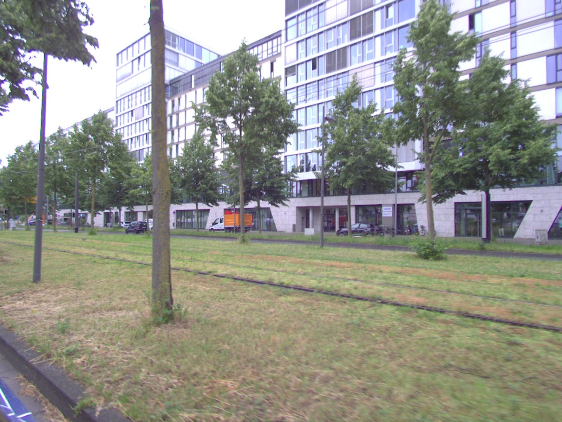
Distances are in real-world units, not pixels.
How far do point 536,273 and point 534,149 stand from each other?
1253 centimetres

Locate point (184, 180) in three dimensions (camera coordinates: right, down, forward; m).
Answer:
(-10.96, -3.38, 39.53)

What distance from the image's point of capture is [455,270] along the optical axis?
881 cm

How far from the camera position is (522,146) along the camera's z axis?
844 inches

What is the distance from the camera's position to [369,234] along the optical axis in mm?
26809

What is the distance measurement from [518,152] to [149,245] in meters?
20.2

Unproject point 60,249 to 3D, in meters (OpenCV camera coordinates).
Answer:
(-9.90, 1.70, 15.53)

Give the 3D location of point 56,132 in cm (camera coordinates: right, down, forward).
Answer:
(-2530, -859, 3887)

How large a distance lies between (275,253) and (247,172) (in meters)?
23.3

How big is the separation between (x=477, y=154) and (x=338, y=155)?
8769mm

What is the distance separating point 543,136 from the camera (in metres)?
20.9

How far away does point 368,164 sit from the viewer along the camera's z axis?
25.5 m

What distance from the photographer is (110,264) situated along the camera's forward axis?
34.4 ft

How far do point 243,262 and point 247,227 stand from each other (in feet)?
98.5

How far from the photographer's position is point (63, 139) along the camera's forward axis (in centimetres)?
3164

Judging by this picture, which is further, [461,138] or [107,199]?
[107,199]

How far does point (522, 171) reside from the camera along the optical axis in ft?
61.8

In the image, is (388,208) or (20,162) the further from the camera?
(20,162)

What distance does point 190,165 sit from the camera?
38.7 m

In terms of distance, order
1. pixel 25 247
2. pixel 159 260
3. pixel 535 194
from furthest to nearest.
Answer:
pixel 535 194 > pixel 25 247 > pixel 159 260

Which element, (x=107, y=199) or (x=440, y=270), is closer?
(x=440, y=270)

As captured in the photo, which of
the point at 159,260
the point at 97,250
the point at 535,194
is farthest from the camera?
the point at 535,194

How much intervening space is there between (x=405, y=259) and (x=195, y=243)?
470 inches
